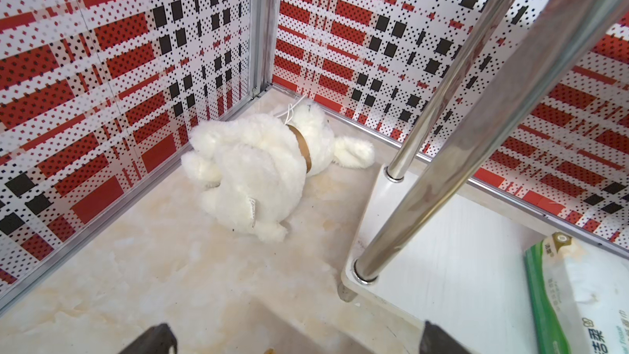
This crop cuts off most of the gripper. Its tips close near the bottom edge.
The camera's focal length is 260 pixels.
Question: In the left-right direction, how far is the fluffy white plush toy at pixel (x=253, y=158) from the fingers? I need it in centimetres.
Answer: 4.2 to the left

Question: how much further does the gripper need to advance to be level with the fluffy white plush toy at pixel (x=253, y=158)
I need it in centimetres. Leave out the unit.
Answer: 21.4

